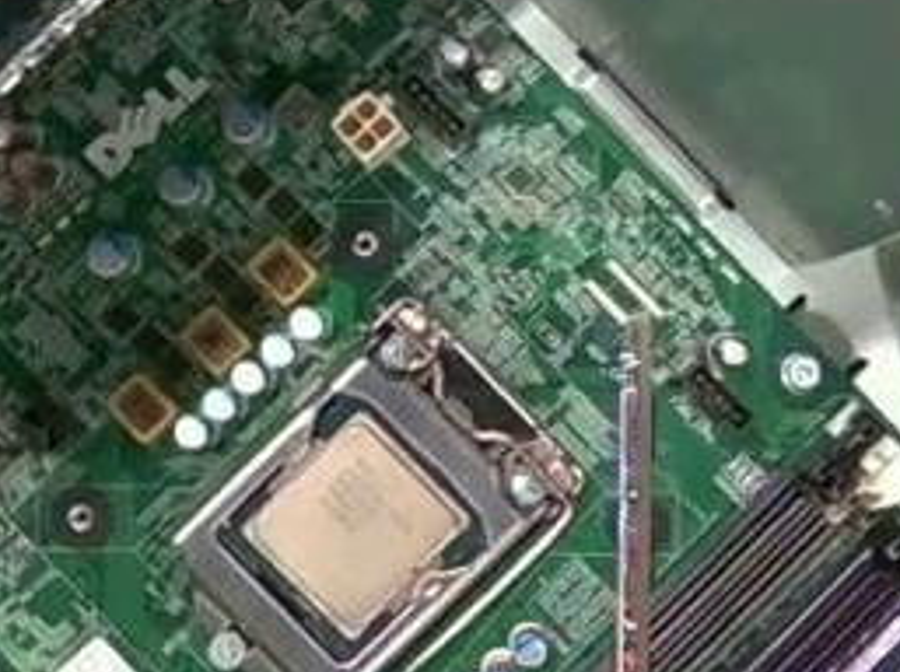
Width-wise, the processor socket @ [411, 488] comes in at 2.6 in.
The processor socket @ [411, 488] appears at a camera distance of 10.3 in.
